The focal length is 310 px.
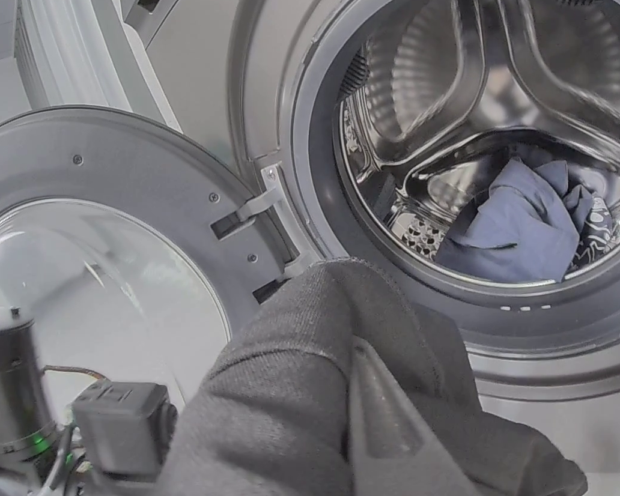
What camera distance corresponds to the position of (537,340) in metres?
0.235

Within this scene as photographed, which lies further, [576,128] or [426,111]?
[426,111]

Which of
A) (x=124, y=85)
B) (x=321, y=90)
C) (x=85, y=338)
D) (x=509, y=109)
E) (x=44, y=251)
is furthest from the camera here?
(x=124, y=85)

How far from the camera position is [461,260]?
1.344 ft

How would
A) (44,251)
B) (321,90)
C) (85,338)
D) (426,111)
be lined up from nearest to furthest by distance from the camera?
1. (321,90)
2. (44,251)
3. (85,338)
4. (426,111)

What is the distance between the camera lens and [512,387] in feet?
0.912

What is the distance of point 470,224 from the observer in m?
0.439

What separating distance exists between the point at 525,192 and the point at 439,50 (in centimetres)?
24.4

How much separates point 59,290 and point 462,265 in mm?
472

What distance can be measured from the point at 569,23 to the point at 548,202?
0.245 m

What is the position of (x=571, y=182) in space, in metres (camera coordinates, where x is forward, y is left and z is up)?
(0.378, -0.400, 0.080)

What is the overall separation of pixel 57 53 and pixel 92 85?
0.597 m

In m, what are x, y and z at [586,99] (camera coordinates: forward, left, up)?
(0.293, -0.374, 0.177)

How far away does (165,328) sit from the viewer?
30.3 cm

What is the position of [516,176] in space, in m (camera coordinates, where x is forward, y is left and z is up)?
(0.352, -0.272, 0.082)

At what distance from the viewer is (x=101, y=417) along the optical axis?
0.107 meters

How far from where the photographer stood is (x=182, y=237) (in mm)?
275

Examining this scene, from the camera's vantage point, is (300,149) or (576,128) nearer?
(300,149)

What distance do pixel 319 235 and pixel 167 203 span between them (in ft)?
0.474

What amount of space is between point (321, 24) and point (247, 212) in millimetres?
176

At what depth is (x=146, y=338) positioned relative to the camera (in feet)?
0.994

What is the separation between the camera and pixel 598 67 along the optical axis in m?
0.266

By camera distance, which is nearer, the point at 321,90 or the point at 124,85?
the point at 321,90
